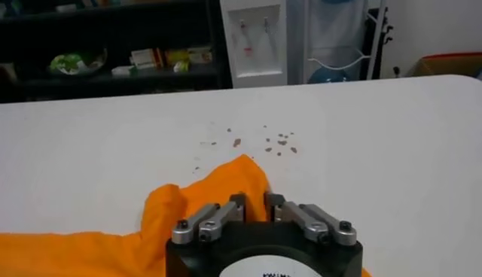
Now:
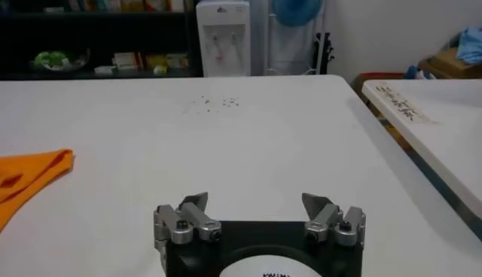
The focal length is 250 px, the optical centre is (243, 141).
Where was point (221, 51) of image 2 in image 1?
[250, 41]
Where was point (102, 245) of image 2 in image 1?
out of view
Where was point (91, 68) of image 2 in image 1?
[108, 69]
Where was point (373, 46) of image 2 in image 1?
[444, 20]
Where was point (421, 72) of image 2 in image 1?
out of view
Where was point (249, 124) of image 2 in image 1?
[329, 208]
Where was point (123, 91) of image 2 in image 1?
[108, 120]
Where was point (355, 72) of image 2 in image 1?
[416, 56]
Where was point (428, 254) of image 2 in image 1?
out of view
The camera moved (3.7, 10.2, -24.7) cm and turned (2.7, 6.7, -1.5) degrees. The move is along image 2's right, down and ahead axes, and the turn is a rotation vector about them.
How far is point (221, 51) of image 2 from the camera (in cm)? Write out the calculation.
In image 1: (250, 41)
Lens distortion: small
Without the rotation = (250, 41) rotated by (-2.7, -6.7, 1.5) degrees = (223, 54)
Parallax in y = 54 - 51 = 3 px, too small to triangulate
Depth: about 148.4 cm
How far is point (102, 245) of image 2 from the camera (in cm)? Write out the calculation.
In image 1: out of view, so can't triangulate
Depth: about 27.1 cm
